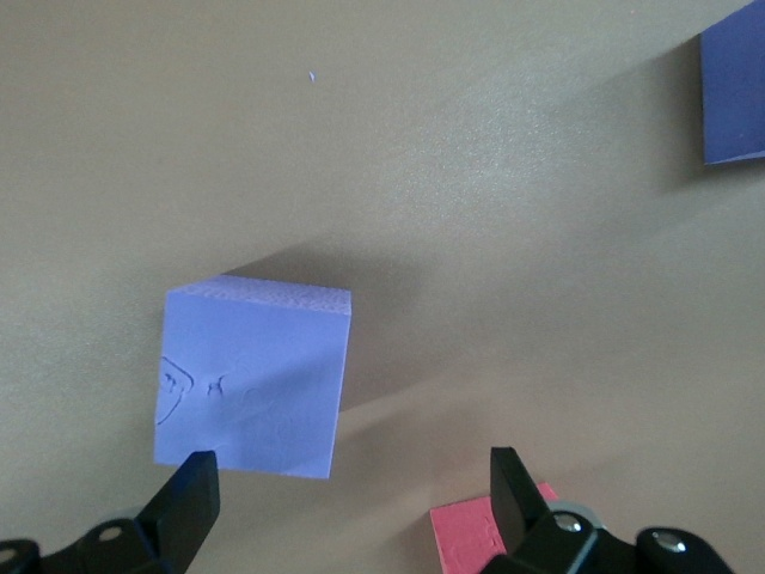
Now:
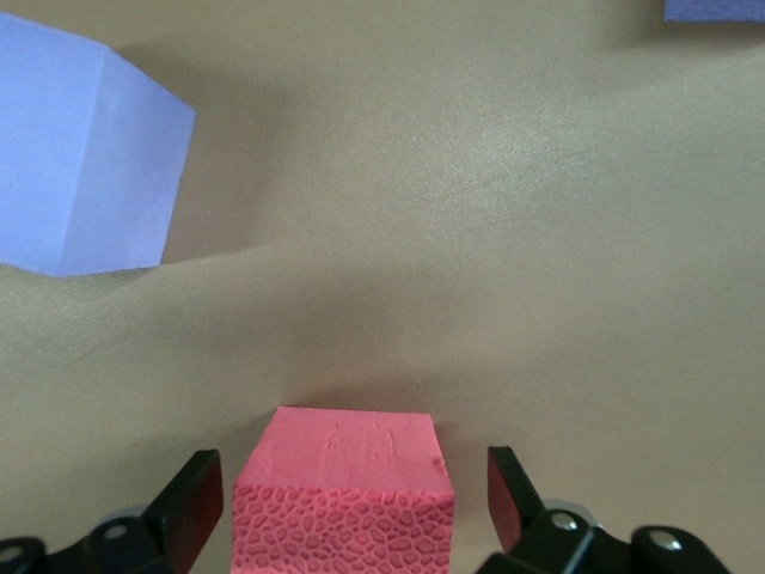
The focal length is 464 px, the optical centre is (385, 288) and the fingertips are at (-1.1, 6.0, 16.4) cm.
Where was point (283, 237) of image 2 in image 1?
[421, 378]
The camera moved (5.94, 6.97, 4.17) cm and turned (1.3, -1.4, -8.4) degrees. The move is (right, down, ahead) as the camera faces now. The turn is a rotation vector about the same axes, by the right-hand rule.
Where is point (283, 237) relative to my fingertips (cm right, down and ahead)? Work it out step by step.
In image 1: (421, 378)
Lens distortion: small
With the camera's turn undone = (421, 378) rotated by (-1.3, 1.4, 8.4) degrees = (418, 394)
Shift in y = 394 − 237 = 157 px
Pixels from centre = 394 − 288 = 106 px
Depth = (focal length × move down − pixels from centre × move ahead) ÷ shift = (464 × 6.97 − 106 × 4.17) ÷ 157 = (3234.08 − 442.02) ÷ 157 = 2792.06 ÷ 157 = 17.8 cm
Right of the camera = (x − centre x) × depth ÷ focal length = (283 − 385) × 17.8 ÷ 464 = -3.9 cm
Down from the camera = (y − centre y) × depth ÷ focal length = (237 − 288) × 17.8 ÷ 464 = -2.0 cm
From the fingertips = (right, down, depth) − fingertips = (-3.9, -2.0, 17.8) − (-1.1, 6.0, 16.4) = (-2.8, -8.0, 1.4) cm
Would the fingertips close on that exact spot? no
